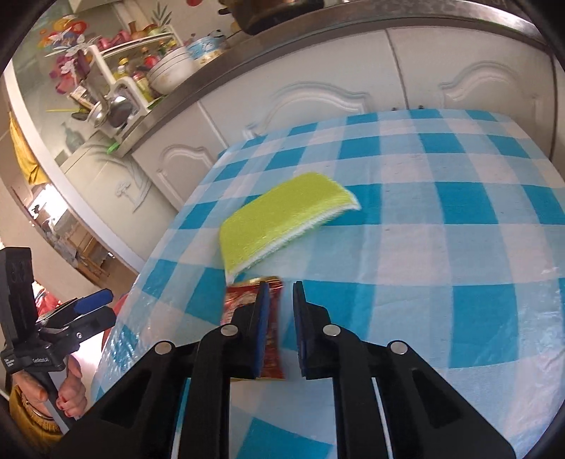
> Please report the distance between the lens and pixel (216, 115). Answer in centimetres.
43.0 cm, roughly.
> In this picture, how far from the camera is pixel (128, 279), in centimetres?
163.9 cm or so.
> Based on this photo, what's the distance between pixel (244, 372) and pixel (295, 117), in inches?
Straight line: 17.1 in.
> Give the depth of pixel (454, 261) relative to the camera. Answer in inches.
That's 4.8 in.
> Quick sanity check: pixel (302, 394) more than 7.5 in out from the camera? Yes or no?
No
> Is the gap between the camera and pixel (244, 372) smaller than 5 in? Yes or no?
Yes
